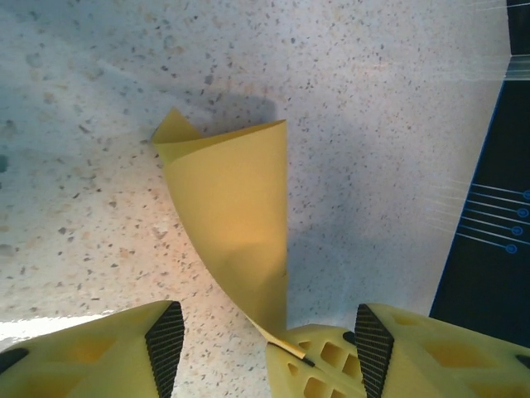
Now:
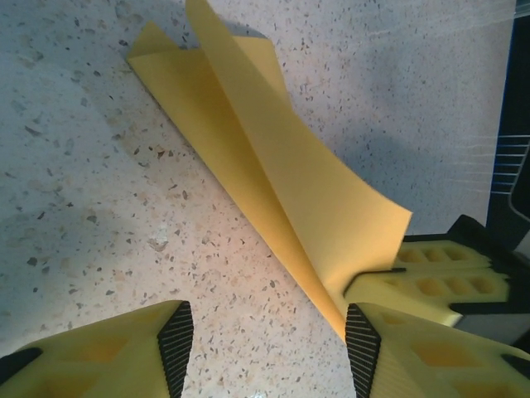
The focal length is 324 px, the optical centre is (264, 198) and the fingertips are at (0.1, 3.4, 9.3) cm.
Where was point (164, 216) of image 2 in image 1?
[168, 211]
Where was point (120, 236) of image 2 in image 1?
[131, 221]
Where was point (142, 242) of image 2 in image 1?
[147, 229]
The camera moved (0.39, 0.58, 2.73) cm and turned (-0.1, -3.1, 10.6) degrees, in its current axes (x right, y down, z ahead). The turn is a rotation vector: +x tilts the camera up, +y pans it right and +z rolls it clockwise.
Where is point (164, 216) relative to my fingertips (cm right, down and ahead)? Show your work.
Match in image 1: (168, 211)
Lens distortion: small
Corrected for the turn = (168, 211) rotated by (0.1, 3.1, -10.6) degrees = (191, 226)
Disparity in x = 191 - 164 = 27 px
Pixels from centre = 191 - 264 = -73 px
Depth = (focal length × move right - pixels from centre × move ahead) / disparity = (324 × 0.39 - (-73) × 2.73) / 27 = (126.36 - (-199.29)) / 27 = 325.65 / 27 = 12.1 cm
Right of the camera = (x - centre x) × depth / focal length = (164 - 264) × 12.1 / 324 = -3.7 cm
Down from the camera = (y - centre y) × depth / focal length = (216 - 198) × 12.1 / 324 = 0.7 cm
Offset = (right, down, depth) - fingertips = (-3.7, 0.7, 12.1) - (0.1, 3.4, 9.3) = (-3.8, -2.7, 2.8) cm
If I closed now, would that point be between the fingertips? no
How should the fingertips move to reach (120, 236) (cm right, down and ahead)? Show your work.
Match in image 1: (131, 221)
Lens distortion: small
Corrected for the turn = (131, 221) rotated by (0.1, 3.1, -10.6) degrees = (157, 242)
Disparity in x = 157 - 120 = 37 px
Pixels from centre = 157 - 264 = -107 px
Depth = (focal length × move right - pixels from centre × move ahead) / disparity = (324 × 0.39 - (-107) × 2.73) / 37 = (126.36 - (-292.11)) / 37 = 418.47 / 37 = 11.3 cm
Right of the camera = (x - centre x) × depth / focal length = (120 - 264) × 11.3 / 324 = -5.0 cm
Down from the camera = (y - centre y) × depth / focal length = (236 - 198) × 11.3 / 324 = 1.3 cm
Offset = (right, down, depth) - fingertips = (-5.0, 1.3, 11.3) - (0.1, 3.4, 9.3) = (-5.1, -2.1, 2.0) cm
If I closed now, would that point be between the fingertips? no
